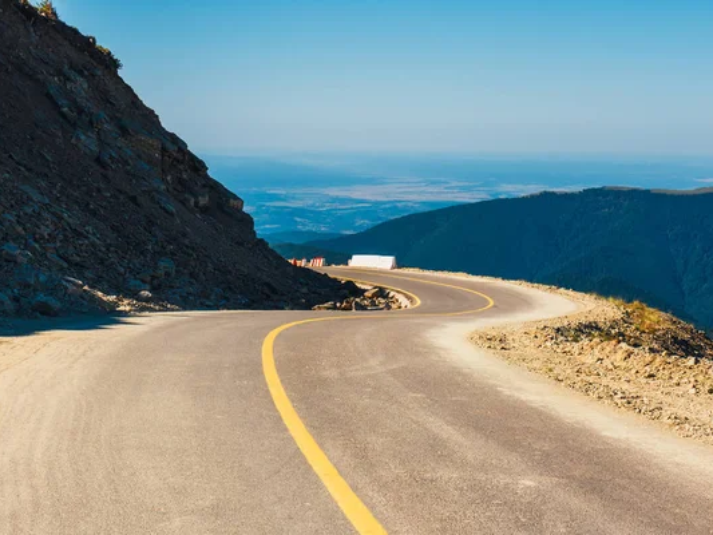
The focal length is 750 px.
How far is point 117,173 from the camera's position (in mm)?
25184

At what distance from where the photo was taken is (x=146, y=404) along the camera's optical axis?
6709 millimetres

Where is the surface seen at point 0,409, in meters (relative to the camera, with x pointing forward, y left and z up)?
(6.32, 3.04, -1.22)

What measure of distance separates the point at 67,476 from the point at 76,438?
0.91m

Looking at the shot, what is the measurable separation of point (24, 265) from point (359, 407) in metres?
10.7

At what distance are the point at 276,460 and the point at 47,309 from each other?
10.0 meters

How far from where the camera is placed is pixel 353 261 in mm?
49227

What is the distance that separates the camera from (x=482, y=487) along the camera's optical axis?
4655 millimetres

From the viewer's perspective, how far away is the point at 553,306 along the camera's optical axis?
27.4m

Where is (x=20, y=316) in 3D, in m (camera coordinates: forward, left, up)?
(13.11, 5.94, -0.86)

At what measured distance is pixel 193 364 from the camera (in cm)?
888

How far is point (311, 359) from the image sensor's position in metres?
9.62

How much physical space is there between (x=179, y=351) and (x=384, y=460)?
543 centimetres

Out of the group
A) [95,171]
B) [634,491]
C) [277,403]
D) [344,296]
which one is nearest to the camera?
[634,491]

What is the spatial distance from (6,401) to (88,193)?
17.3 m

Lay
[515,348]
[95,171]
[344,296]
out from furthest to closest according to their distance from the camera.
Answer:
[344,296] → [95,171] → [515,348]

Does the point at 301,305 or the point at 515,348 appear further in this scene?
the point at 301,305

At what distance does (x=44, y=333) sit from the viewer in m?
11.2

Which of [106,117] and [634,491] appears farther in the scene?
[106,117]

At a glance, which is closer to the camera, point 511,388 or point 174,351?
point 511,388

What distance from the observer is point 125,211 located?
23.4 meters

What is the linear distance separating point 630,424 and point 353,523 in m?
3.54

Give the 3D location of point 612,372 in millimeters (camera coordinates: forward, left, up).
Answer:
(10000, -3385, -1392)
